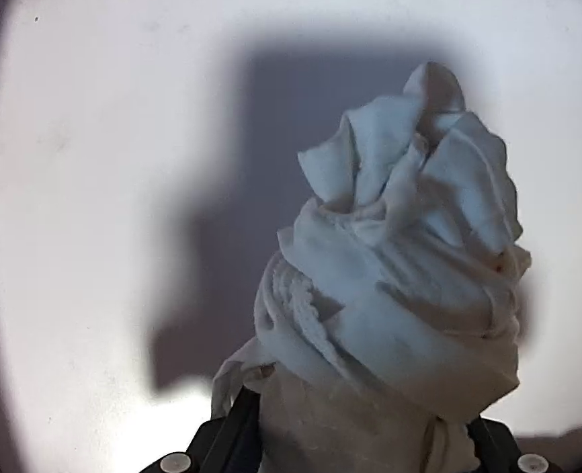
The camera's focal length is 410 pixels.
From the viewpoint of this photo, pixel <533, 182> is 15.4 cm away.
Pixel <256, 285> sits 14.3 cm from the camera.
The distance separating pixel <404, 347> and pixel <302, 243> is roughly 3.2 cm.
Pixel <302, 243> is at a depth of 9.3 cm.
